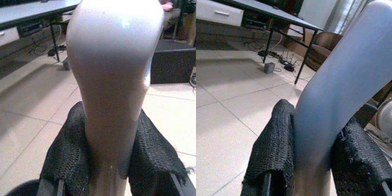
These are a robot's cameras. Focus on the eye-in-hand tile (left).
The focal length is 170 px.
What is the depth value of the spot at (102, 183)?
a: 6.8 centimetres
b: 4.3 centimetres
a

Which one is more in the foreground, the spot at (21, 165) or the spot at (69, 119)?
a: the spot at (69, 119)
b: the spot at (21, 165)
a

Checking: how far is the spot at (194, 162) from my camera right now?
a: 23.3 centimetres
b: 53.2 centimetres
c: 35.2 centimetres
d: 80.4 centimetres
d

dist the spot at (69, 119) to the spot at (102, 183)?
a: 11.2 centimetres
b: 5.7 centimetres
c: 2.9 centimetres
c

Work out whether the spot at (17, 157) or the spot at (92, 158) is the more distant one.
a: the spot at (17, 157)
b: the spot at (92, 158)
a

